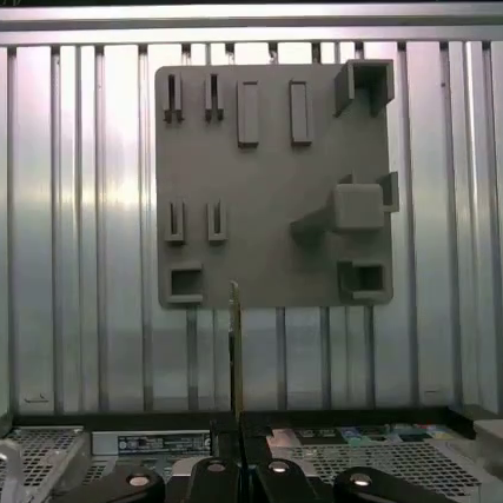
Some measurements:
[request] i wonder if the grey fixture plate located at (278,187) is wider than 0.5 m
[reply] nope
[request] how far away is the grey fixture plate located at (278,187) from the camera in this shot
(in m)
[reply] 0.414 m
